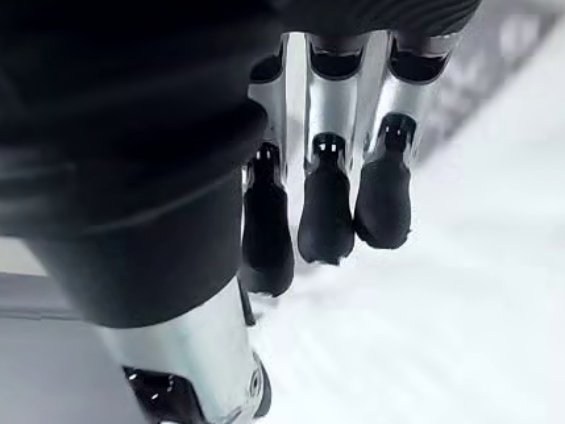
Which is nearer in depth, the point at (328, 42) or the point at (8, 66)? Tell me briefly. The point at (8, 66).
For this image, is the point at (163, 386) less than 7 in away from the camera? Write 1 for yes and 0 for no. 1
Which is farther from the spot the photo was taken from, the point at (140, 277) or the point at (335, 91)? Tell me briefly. The point at (335, 91).
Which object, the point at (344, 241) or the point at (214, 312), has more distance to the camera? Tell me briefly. The point at (344, 241), by depth.
